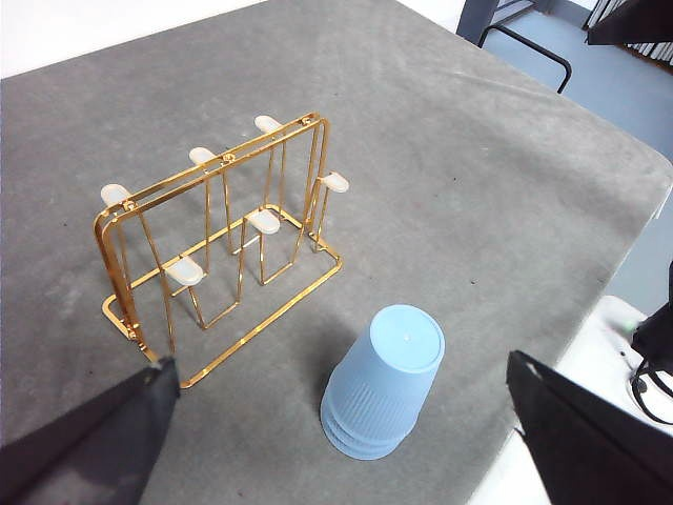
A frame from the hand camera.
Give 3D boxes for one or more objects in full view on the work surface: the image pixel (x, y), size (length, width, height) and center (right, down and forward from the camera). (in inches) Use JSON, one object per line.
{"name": "gold wire cup rack", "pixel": [176, 275], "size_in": [15.5, 11.3, 7.1], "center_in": [-2.5, -2.9, 20.3]}
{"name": "blue plastic cup", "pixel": [373, 399], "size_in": [2.8, 2.7, 6.1], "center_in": [1.2, 4.6, 15.7]}

